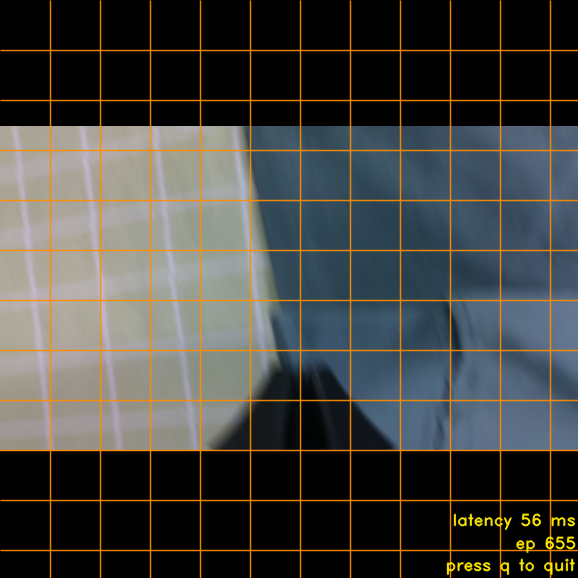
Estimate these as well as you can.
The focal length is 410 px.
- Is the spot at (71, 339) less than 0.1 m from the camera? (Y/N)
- N
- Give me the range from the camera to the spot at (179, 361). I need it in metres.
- 0.229 m
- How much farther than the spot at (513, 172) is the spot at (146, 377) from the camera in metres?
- 0.052 m
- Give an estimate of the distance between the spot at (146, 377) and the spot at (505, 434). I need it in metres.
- 0.186 m
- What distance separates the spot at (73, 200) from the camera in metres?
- 0.247 m
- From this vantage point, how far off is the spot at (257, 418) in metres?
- 0.085 m
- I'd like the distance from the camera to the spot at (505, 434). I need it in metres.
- 0.181 m
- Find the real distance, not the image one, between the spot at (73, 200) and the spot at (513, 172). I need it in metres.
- 0.238 m
